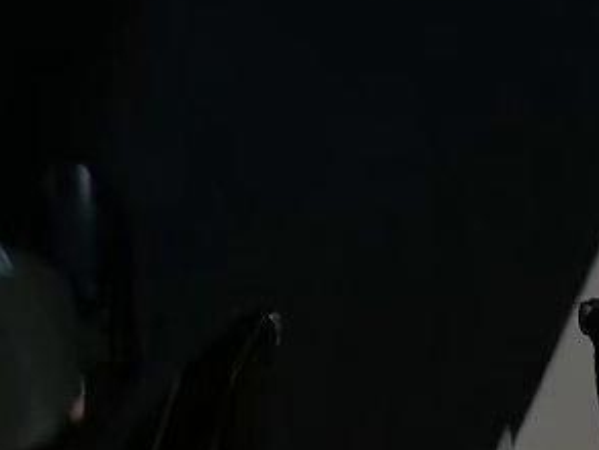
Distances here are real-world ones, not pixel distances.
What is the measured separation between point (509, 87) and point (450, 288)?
16.7cm

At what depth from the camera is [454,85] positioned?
25.28 inches

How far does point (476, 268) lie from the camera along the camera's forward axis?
65.6 cm

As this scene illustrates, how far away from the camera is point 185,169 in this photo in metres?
0.643

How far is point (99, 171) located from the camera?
2.083ft

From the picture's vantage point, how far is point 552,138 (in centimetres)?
64.9

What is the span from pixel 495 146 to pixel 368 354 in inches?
7.58

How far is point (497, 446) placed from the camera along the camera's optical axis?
664 mm

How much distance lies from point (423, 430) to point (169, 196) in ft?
0.892

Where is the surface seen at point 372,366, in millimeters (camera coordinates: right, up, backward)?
(58, -111, -659)

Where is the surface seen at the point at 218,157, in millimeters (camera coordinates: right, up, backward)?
(-61, 52, -638)

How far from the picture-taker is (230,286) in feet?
2.125

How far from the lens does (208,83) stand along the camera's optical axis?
2.091ft

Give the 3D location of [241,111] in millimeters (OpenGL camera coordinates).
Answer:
(-45, 87, -641)

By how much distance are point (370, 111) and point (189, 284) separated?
0.192 metres

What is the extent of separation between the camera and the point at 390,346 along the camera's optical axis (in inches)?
25.92

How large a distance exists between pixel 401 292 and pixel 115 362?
222 millimetres

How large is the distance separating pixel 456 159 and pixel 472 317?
0.416ft
